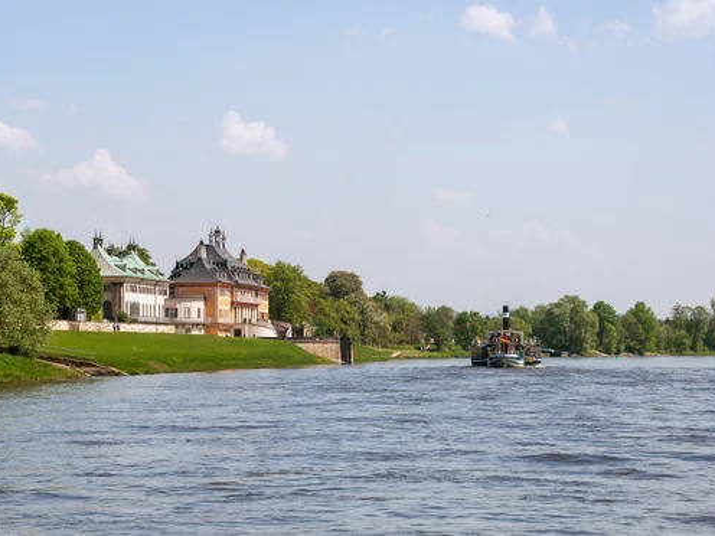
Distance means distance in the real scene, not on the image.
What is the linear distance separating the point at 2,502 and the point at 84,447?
10.5m

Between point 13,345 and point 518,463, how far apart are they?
5421 cm

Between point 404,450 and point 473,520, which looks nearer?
point 473,520

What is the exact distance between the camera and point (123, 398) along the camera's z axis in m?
59.4

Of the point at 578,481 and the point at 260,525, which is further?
the point at 578,481

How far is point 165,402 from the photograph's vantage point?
57.0 meters

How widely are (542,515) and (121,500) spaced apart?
916 cm

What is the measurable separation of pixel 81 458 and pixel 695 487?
16.7m

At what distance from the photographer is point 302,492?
86.3 feet

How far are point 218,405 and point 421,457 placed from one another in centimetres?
2423

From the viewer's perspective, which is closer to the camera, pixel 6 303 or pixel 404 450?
pixel 404 450

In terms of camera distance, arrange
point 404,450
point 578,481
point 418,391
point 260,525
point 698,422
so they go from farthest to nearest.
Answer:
point 418,391
point 698,422
point 404,450
point 578,481
point 260,525

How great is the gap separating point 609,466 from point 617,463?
0.73 m

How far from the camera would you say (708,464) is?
31372 mm

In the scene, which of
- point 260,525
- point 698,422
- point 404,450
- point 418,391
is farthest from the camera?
point 418,391

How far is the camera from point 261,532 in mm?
21326

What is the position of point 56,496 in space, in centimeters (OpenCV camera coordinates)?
(-677, 515, 2555)

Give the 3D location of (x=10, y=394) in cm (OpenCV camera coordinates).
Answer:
(-1842, 670, 6026)

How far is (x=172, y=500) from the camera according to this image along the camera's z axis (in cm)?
2501

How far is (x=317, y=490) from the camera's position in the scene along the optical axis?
86.8 ft

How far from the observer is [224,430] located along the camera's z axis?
41744 millimetres

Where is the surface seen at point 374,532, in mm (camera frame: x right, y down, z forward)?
(311, 4968, 21313)

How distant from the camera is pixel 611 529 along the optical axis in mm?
21584
